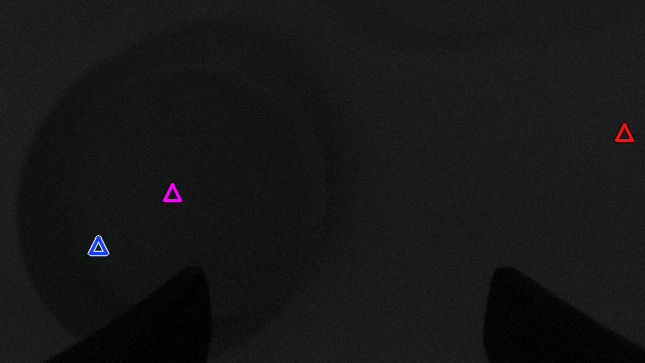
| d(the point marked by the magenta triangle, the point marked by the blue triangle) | 2.2in |
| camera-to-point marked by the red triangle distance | 9.5in |
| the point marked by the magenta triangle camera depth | 10.8in |
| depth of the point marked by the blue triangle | 10.8in |
